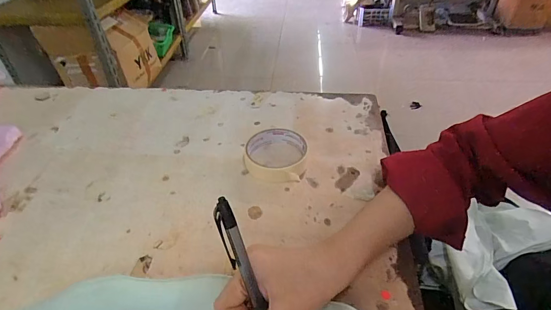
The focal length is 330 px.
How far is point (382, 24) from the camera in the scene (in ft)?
8.65

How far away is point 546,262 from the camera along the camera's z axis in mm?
735

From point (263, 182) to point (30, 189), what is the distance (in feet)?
0.99

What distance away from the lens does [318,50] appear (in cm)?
264.5

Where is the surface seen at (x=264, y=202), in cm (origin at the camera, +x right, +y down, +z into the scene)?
(-1.3, 5.7, 40.0)

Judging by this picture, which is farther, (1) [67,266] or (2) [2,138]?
(2) [2,138]

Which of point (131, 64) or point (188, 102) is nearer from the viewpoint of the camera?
point (188, 102)

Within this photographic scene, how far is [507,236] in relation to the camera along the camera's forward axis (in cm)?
77.7

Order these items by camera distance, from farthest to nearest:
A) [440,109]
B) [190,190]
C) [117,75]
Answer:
[440,109] → [117,75] → [190,190]

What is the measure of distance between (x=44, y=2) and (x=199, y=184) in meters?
1.39

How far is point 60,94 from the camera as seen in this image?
1.985 feet

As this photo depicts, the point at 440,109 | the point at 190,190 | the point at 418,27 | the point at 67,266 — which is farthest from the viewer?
the point at 418,27

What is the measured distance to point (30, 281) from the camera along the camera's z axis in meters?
0.33

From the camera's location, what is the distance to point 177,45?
87.40 inches

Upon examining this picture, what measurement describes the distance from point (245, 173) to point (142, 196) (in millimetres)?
132

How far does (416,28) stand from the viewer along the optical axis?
244.4 centimetres

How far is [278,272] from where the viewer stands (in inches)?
10.52

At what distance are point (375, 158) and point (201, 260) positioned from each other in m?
0.26

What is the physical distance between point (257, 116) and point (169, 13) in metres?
2.15

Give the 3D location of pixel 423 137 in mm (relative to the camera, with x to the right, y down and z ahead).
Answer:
(881, -102, 1968)

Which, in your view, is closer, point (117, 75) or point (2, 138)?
point (2, 138)

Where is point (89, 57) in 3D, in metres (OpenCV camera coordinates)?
(-0.823, -0.430, 1.467)

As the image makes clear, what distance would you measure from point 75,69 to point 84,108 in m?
1.17
